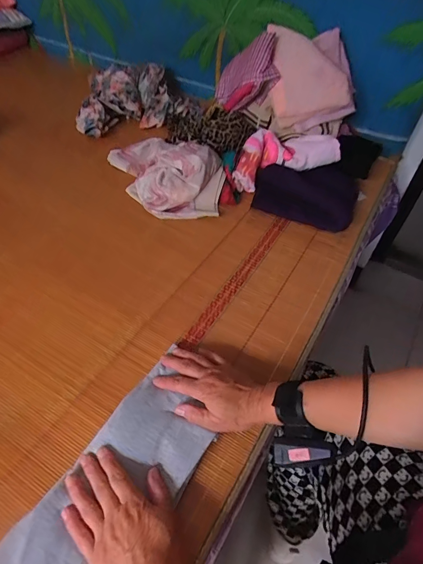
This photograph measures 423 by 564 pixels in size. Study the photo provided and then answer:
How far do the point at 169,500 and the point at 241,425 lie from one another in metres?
0.12

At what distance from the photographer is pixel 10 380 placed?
520 mm

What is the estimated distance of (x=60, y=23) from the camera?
120.8 centimetres

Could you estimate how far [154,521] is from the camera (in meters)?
0.37

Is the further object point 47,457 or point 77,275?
point 77,275

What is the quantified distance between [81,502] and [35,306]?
33.2 cm

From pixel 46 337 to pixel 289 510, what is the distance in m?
0.61

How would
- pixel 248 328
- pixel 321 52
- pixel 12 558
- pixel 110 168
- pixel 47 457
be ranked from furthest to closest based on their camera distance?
1. pixel 110 168
2. pixel 321 52
3. pixel 248 328
4. pixel 47 457
5. pixel 12 558

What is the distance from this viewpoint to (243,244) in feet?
2.48

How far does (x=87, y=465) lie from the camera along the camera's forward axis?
0.43 metres

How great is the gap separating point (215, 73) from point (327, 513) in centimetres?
108.7

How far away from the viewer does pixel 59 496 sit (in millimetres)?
407

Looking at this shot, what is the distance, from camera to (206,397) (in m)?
0.46

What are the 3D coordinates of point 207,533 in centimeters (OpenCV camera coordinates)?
(-0.5, 28.0, 39.2)

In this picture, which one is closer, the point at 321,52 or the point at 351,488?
the point at 351,488

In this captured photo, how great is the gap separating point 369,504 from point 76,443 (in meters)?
0.38

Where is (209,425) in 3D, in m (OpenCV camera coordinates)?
(-0.003, 0.184, 0.455)

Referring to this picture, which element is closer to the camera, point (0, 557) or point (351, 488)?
point (0, 557)

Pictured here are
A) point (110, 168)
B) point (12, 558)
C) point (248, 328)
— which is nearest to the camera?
point (12, 558)

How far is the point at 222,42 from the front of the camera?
92.8 centimetres

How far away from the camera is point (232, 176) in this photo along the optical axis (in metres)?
0.79

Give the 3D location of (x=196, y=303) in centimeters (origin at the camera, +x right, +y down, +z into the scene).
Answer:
(-2.8, 3.8, 63.1)

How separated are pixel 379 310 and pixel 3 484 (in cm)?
143.5
